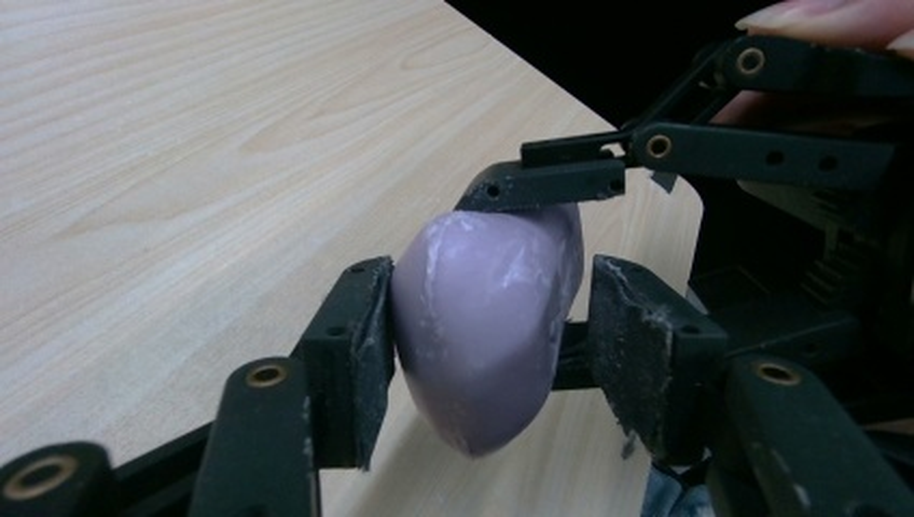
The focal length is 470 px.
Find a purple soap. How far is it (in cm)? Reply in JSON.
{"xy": [486, 324], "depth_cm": 9.3}
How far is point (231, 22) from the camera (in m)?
0.300
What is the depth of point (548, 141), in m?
0.116
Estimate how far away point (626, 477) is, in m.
0.225
